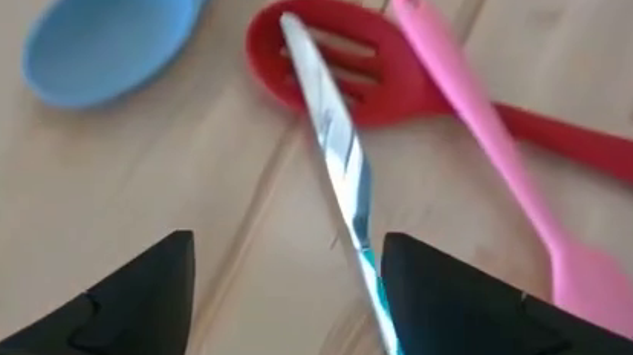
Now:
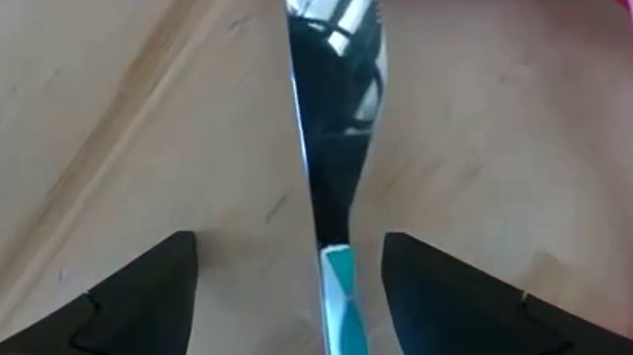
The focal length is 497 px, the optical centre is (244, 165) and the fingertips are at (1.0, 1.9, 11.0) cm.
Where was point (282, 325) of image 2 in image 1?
[347, 303]
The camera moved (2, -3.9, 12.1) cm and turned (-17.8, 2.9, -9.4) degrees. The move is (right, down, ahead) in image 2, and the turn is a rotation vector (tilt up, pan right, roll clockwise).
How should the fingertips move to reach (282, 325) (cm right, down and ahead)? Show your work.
Same point in image 1: (347, 303)
Lens distortion: small
With the camera's turn undone = (347, 303) rotated by (17.8, -2.9, 9.4) degrees = (307, 157)
Disparity in y = 157 − 325 = -168 px
Pixels from centre = 157 − 165 = -8 px
Depth = (focal length × move down − pixels from centre × move ahead) / disparity = (497 × (-3.9) − (-8) × 12.1) / (-168) = (-1938.3 − (-96.8)) / (-168) = -1841.5 / (-168) = 11.0 cm
Right of the camera = (x − centre x) × depth / focal length = (282 − 244) × 11.0 / 497 = 0.8 cm
Down from the camera = (y − centre y) × depth / focal length = (325 − 165) × 11.0 / 497 = 3.5 cm
Offset = (right, down, depth) − fingertips = (0.8, 3.5, 11.0) − (1.0, 1.9, 11.0) = (-0.2, 1.6, 0.0) cm
Between the fingers? maybe
